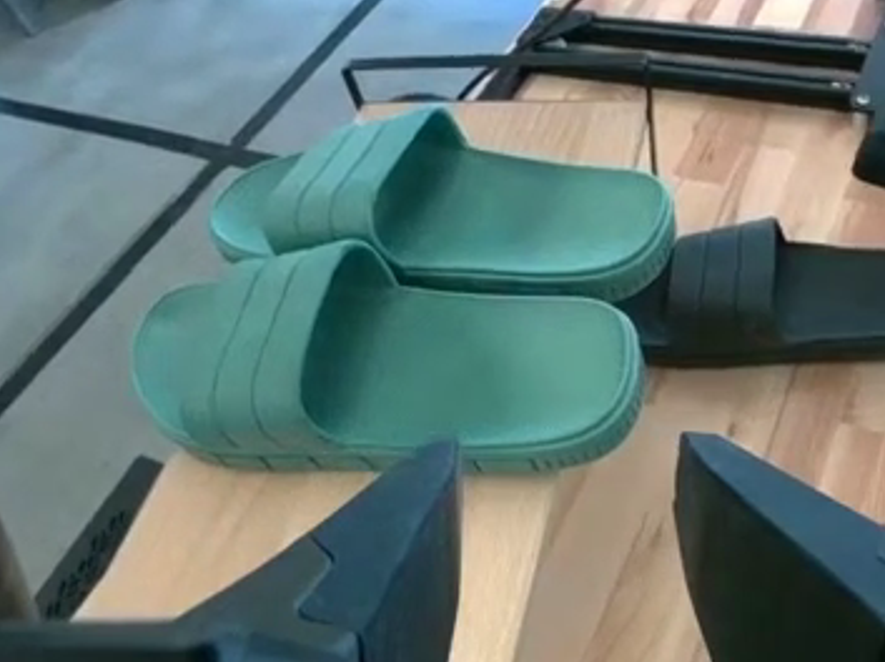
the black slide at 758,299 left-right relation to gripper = right
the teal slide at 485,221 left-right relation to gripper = left
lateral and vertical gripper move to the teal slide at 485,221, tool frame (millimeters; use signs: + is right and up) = (-19, -39)
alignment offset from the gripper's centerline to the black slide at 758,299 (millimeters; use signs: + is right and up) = (155, -105)
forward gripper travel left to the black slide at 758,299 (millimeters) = 402
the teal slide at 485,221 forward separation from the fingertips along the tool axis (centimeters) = 33.0
